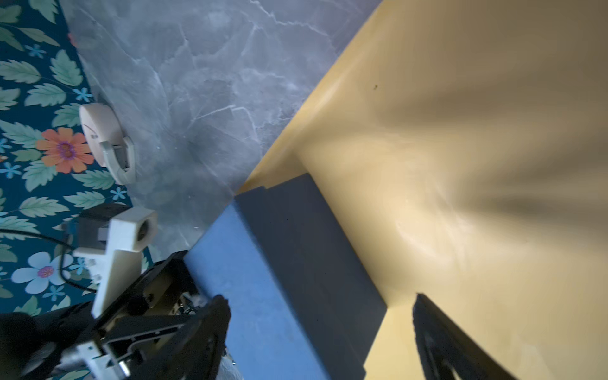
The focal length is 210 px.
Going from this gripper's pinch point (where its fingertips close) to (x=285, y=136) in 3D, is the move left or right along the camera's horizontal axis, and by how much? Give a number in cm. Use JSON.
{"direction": "left", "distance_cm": 2.5}

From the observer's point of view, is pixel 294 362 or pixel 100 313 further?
pixel 100 313

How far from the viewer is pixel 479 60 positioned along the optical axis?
105 mm

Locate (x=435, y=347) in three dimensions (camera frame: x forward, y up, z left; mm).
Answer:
(76, -55, -44)

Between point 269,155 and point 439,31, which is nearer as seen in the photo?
point 439,31

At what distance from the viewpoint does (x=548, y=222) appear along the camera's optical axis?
10.5 cm

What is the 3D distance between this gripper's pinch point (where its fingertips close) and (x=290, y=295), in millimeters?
39

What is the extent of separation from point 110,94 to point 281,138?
523mm

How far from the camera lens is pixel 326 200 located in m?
0.18

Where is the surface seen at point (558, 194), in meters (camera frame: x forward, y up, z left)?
(0.100, -0.004, -0.116)

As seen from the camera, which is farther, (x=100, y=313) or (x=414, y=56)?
(x=100, y=313)

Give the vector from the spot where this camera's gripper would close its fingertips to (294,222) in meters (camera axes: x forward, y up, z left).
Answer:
(0.061, 0.025, 0.014)

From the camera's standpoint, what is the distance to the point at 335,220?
0.594 ft

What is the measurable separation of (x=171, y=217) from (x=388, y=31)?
0.48 m

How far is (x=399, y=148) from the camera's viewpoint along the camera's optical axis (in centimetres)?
13.7

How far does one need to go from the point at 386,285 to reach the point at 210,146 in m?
0.25

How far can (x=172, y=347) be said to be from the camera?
0.07m

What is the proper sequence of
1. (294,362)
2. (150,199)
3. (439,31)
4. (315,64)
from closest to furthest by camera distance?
(439,31), (294,362), (315,64), (150,199)

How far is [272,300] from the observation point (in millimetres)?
132

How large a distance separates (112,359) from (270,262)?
0.16 meters

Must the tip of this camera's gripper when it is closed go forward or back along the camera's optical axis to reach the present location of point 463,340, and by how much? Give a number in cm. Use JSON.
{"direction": "back", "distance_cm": 2.9}

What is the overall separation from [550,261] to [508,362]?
2.76 inches

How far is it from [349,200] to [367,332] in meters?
0.09

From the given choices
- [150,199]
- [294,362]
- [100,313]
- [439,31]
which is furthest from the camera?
[150,199]

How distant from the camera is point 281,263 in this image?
0.445 ft

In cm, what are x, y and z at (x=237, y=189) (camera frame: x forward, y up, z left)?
(26.2, -0.4, 9.3)

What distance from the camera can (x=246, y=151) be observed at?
23.3 cm
